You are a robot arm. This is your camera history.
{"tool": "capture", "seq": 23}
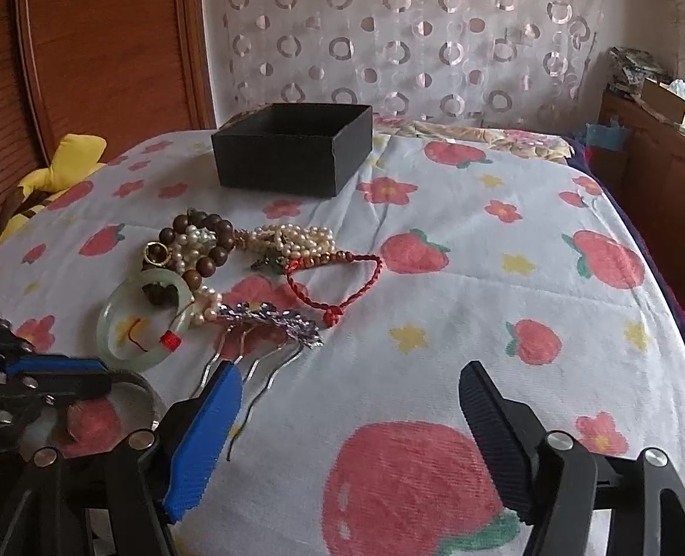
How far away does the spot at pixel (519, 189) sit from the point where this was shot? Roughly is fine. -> Estimated at 33 centimetres.
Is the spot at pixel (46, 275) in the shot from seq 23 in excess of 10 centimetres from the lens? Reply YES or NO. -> YES
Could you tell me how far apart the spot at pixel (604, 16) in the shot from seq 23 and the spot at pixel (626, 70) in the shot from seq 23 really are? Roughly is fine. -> I'd say 35 centimetres.
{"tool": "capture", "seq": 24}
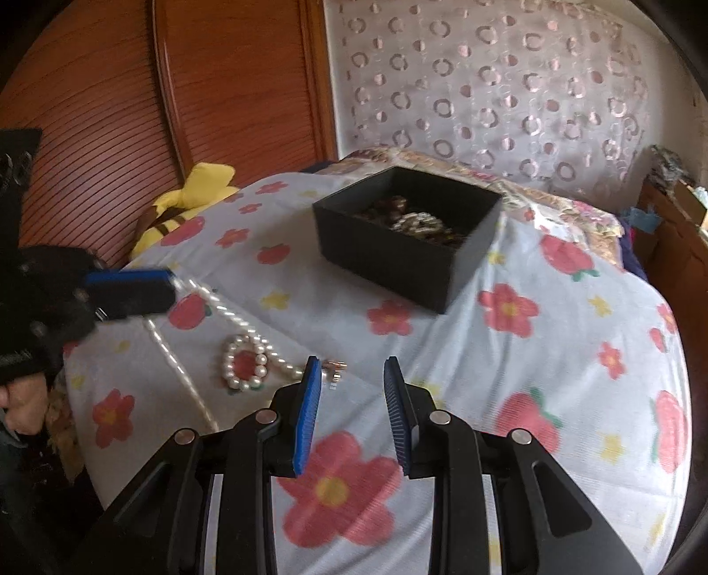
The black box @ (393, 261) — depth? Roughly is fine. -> That's 19 centimetres.
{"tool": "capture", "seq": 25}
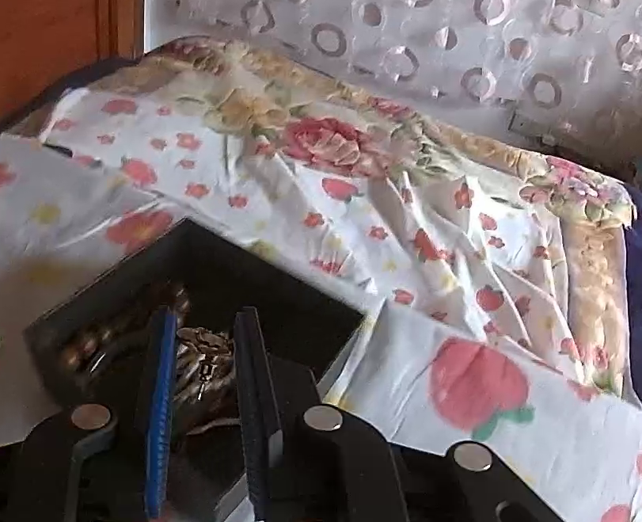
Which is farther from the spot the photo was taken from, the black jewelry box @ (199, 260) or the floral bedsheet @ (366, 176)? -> The floral bedsheet, I'd say.
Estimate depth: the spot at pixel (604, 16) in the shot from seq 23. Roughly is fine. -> Approximately 122 centimetres.
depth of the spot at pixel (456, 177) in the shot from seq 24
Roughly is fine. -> Depth: 108 centimetres.
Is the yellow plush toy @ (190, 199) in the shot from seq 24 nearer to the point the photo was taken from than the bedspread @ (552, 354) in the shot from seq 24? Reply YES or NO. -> NO
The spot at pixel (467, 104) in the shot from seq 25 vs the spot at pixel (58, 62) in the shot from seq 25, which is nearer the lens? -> Should be the spot at pixel (58, 62) in the shot from seq 25.
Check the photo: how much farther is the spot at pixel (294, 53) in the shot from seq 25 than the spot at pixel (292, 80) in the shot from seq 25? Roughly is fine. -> 73 centimetres farther.
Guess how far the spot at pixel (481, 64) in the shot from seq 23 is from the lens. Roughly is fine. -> Approximately 169 centimetres.
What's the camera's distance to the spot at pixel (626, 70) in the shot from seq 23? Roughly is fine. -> Depth: 126 centimetres.
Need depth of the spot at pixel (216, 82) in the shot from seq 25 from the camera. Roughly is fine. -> 112 centimetres, roughly.
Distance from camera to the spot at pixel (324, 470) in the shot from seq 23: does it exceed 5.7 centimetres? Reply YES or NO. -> YES
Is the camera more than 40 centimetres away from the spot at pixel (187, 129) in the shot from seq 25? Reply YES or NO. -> YES
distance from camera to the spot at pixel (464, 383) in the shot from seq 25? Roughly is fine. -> Somewhere near 31 centimetres.
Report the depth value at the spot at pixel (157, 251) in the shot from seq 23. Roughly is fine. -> It's 25 centimetres away.
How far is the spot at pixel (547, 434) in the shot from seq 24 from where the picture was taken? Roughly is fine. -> Close to 12 centimetres.
